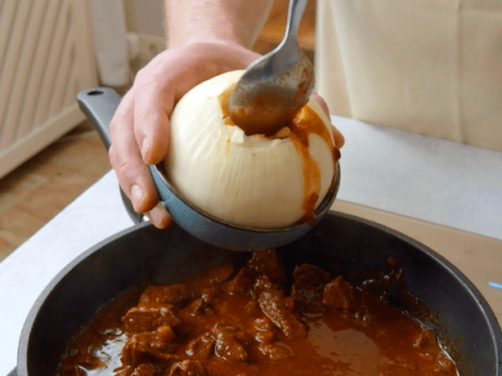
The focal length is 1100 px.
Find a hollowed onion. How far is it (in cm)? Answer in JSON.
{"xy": [248, 160], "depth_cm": 63.9}
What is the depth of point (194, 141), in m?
0.650
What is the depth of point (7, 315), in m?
0.804
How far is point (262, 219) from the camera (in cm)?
65.9
